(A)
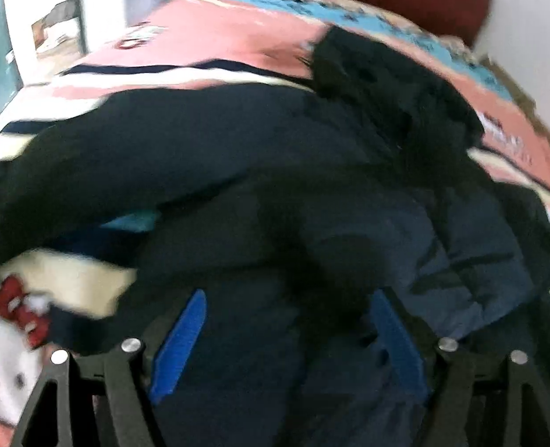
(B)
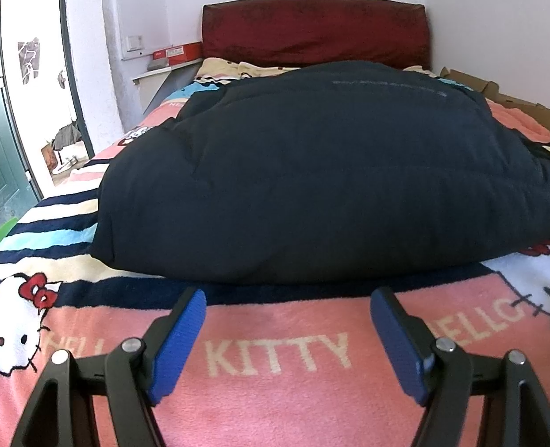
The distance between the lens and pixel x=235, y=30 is 1.332 m.
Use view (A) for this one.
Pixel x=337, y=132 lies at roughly 0.280 m from the camera.
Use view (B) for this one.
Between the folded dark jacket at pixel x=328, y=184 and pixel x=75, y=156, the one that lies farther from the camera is pixel x=75, y=156.
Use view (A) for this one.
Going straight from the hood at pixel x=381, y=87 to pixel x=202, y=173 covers 0.226 m.
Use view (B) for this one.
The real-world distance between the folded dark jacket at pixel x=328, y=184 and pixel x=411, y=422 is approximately 0.149 m.
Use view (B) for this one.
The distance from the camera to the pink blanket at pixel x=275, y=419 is 0.120 m.
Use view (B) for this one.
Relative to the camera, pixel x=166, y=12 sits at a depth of 1.310 m.
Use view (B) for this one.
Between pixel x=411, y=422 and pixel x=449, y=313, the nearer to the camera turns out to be pixel x=411, y=422.
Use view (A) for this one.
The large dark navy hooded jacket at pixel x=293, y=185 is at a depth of 0.224 m.
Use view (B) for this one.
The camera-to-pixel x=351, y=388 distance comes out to 0.130 m.
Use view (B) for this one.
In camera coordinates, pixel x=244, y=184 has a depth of 0.164 m.
